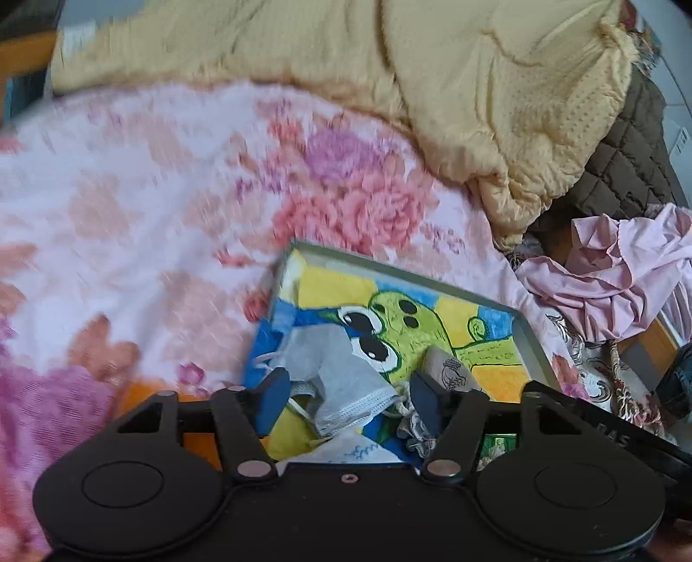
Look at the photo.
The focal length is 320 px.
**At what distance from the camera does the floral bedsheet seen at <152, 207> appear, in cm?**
27.4 centimetres

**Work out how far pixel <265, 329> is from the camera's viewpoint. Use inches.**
9.7 inches

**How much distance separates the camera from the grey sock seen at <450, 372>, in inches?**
12.2 inches

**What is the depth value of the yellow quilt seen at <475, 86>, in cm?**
63.7 centimetres

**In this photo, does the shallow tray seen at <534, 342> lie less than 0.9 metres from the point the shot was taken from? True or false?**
true

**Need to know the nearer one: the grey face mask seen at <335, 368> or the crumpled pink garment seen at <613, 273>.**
the grey face mask

